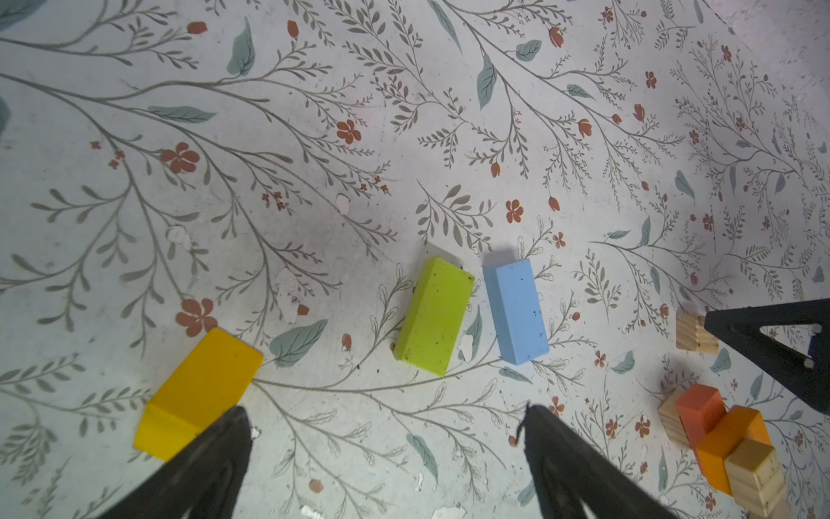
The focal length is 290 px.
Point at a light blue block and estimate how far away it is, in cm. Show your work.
Pixel: (508, 280)
Opposite edges: (493, 318), (540, 308)
Apparent span = √((540 − 493)² + (318 − 308)²) = 48 px
True span ≈ 3.2 cm
Distance = focal length × true span ÷ apparent span = 290 × 3.2 ÷ 48 = 19.3 cm
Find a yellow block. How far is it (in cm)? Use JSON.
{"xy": [205, 386], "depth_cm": 12.9}
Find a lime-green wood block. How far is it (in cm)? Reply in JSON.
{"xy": [433, 319], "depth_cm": 17.1}
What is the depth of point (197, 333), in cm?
14.6
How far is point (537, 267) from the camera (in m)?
0.217
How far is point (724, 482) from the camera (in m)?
0.200
